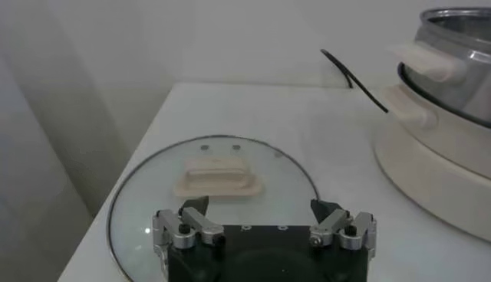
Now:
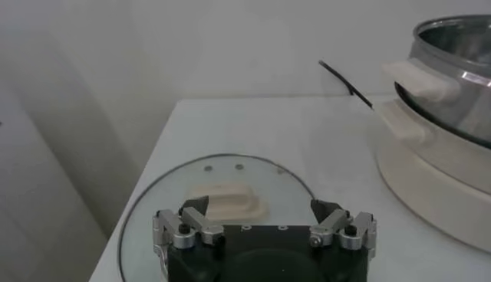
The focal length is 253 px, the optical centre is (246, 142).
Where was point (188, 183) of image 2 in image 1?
[183, 161]
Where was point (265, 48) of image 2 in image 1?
[268, 34]
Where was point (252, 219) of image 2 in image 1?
[248, 196]
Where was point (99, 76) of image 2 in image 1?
[95, 53]
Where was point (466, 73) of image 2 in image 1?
[474, 52]
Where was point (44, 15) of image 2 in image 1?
out of view
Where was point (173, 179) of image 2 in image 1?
[167, 157]
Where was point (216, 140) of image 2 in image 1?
[213, 123]
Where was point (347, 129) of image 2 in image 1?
[345, 119]
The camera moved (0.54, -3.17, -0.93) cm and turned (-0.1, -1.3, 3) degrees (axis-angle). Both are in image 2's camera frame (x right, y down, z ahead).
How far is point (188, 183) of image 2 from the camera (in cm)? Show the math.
In image 1: (183, 161)
Lens distortion: small
With the camera's turn undone = (183, 161) rotated by (0.1, 1.3, -3) degrees = (190, 164)
Disparity in y = 164 - 183 = -19 px
Pixels from centre = 164 - 142 = 22 px
Depth = (focal length × move down - pixels from centre × move ahead) / disparity = (253 × (-3.17) - 22 × (-0.93)) / (-19) = (-802.01 - (-20.46)) / (-19) = -781.55 / (-19) = 41.1 cm
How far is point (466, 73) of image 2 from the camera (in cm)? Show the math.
In image 1: (474, 52)
Lens distortion: small
With the camera's turn undone = (474, 52) rotated by (0.1, 1.3, -3) degrees = (480, 37)
Disparity in y = 37 - 73 = -36 px
Pixels from centre = 37 - 142 = -105 px
Depth = (focal length × move down - pixels from centre × move ahead) / disparity = (253 × (-3.17) - (-105) × (-0.93)) / (-36) = (-802.01 - 97.65) / (-36) = -899.66 / (-36) = 25.0 cm
